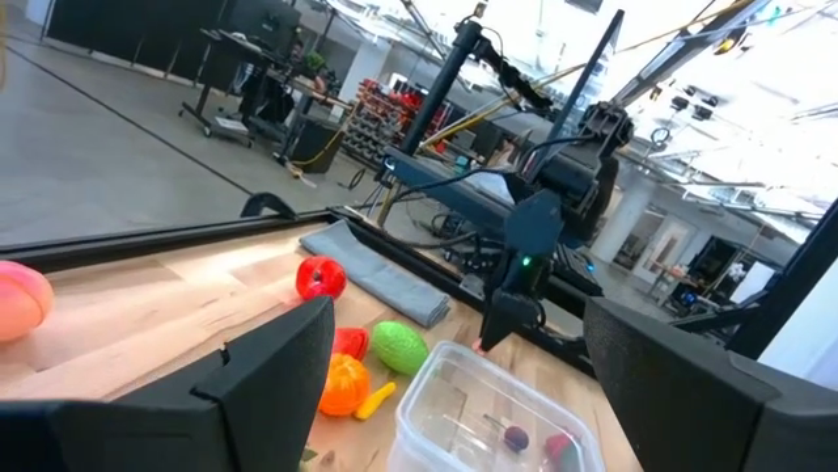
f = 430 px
Is the pink ball left or right of the robot hand?
left

Determine if the end effector, advanced 300 mm along its pointing direction, would still be short of the pink ball. Answer yes or no.
no

